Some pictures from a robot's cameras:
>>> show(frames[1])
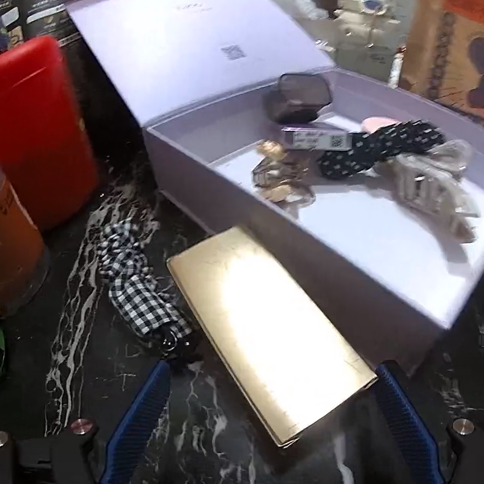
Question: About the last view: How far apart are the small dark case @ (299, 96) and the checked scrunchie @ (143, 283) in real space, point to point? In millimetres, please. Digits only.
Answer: 182

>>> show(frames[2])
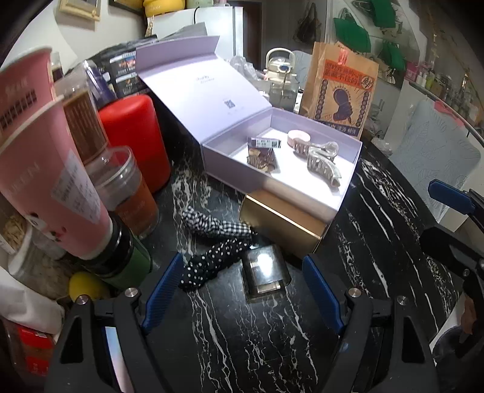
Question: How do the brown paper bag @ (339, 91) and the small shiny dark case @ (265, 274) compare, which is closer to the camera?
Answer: small shiny dark case

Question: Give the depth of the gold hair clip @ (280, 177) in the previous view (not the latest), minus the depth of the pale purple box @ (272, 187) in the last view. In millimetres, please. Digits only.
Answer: -33

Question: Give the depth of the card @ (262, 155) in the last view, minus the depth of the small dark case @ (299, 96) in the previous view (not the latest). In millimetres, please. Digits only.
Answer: 89

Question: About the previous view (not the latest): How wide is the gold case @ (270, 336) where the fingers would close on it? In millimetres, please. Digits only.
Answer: 44

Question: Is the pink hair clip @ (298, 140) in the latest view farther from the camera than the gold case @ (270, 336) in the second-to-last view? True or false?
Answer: true

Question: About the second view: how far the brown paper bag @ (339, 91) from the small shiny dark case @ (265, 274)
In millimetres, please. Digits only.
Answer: 394

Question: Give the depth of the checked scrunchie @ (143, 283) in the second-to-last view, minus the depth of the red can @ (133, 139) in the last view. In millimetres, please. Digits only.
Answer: -54

